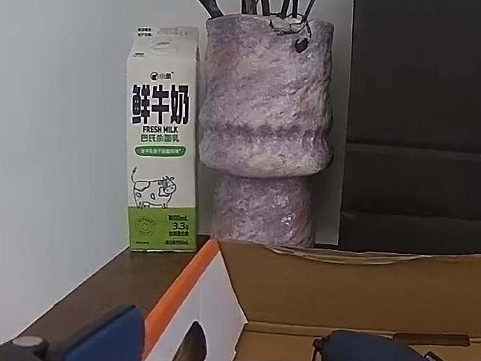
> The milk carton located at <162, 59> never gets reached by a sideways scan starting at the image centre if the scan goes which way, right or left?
right
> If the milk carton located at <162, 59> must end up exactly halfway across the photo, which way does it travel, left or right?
right
